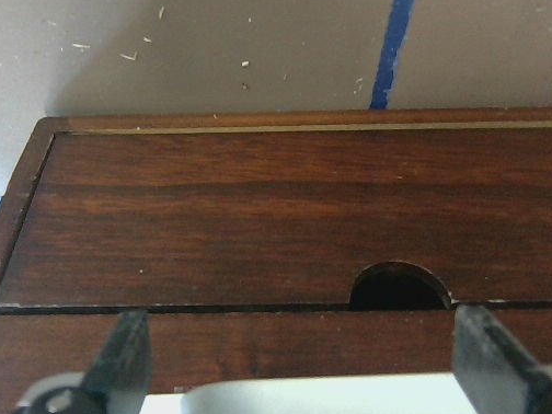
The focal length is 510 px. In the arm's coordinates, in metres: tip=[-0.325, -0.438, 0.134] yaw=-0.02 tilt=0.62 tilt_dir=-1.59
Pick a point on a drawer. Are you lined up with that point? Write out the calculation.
Drawer: at (225, 218)
Spot straight below the gripper: (290, 59)
Error right in the image ≈ -0.031 m
Error up in the image ≈ -0.035 m
Image right, in the arm's axes = (cos(yaw), sin(yaw)) = (cos(-0.02), sin(-0.02)) = (1.000, -0.020)
Image up, in the arm's axes = (-sin(yaw), cos(yaw)) = (0.020, 1.000)
Move = error right × image right + error up × image up = -0.031 × (1.000, -0.020) + (-0.035) × (0.020, 1.000) = (-0.032, -0.034) m
Target = tip + move = (-0.325, -0.438) + (-0.032, -0.034) = (-0.357, -0.472) m
Length of the move = √((-0.032)² + (-0.034)²) = 0.047 m
Lined up (within 0.02 m)? 0.047 ≥ 0.02, so no
